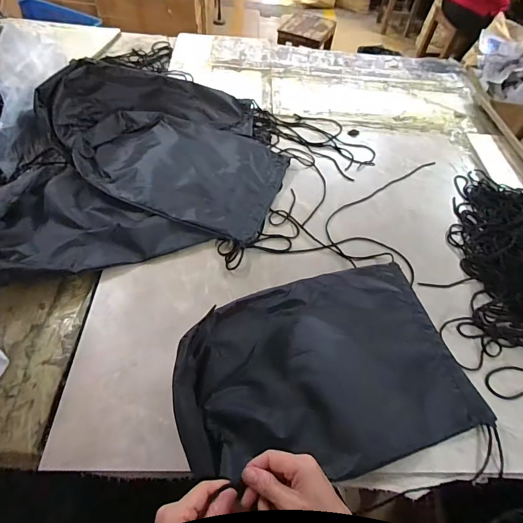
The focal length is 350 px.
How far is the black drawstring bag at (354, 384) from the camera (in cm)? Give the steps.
Edge pixels: (177, 431), (441, 336)
Real size ≈ 37.9 cm
Size in pixels = √((441 − 177)² + (431 − 336)²) = 281 px
Depth = focal length × real size ÷ size in pixels = 350 × 37.9 ÷ 281 = 47.2 cm
